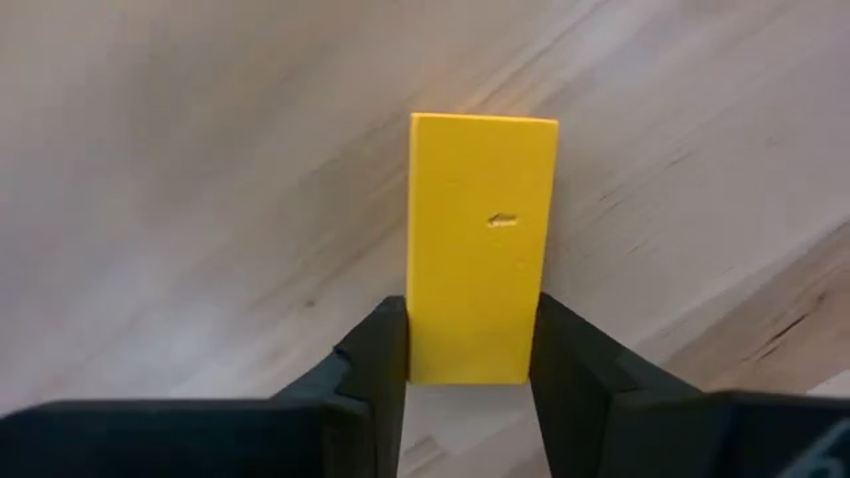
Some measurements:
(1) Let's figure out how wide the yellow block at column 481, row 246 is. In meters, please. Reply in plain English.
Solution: The width of the yellow block at column 481, row 246 is 0.028 meters.
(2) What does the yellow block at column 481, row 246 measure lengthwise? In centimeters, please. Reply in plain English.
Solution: In the real world, the longest dimension of the yellow block at column 481, row 246 is about 5.8 centimeters.
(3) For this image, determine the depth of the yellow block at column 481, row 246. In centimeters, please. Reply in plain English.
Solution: From the viewpoint of this photo, the yellow block at column 481, row 246 is 8.9 centimeters away.
